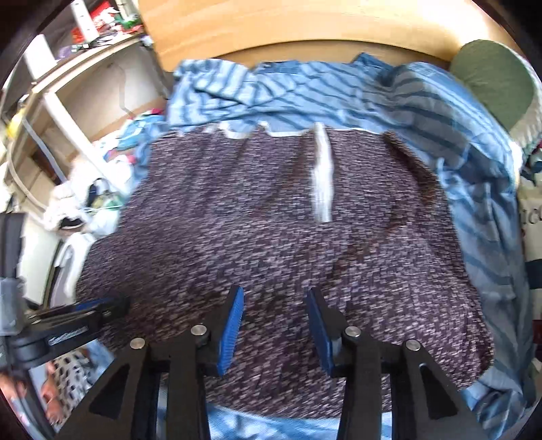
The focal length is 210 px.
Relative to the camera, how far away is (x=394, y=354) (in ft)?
0.203

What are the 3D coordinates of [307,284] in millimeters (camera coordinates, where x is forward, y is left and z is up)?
(175, -32, -43)

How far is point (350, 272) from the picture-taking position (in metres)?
0.179

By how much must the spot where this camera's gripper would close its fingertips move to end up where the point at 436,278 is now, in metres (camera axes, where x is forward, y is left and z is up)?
(0.035, -0.173, -0.010)

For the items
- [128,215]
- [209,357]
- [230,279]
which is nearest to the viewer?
[209,357]

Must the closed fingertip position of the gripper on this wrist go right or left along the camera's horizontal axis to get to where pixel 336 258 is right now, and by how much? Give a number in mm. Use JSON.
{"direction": "right", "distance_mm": 61}

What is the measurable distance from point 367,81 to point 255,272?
50.8cm

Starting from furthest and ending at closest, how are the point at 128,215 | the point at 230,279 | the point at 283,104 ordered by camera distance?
the point at 283,104 > the point at 128,215 > the point at 230,279

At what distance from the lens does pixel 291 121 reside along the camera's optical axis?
1.089 feet

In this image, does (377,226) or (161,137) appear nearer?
(377,226)

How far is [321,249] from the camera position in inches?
7.74

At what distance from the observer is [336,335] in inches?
2.95

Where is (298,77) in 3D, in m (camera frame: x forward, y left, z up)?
(0.368, -0.061, 0.356)

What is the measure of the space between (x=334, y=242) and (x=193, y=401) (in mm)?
185

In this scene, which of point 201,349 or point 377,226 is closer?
point 201,349

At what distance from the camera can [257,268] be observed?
18.9cm

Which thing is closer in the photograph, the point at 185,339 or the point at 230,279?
the point at 185,339

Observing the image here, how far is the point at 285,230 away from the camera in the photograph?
21.4 centimetres

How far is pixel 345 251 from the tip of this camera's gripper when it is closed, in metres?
0.097

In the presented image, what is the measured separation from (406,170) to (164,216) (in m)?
0.340

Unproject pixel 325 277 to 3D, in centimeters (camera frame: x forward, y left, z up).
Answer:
(17.8, -4.9, -3.8)

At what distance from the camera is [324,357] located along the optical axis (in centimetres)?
7.0

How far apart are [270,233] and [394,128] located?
0.315m

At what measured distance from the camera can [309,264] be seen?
0.187 meters

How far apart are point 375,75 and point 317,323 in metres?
0.570

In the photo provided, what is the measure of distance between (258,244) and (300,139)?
193 mm

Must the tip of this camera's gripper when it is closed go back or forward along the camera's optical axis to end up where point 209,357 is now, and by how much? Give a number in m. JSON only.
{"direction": "back", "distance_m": 0.069}
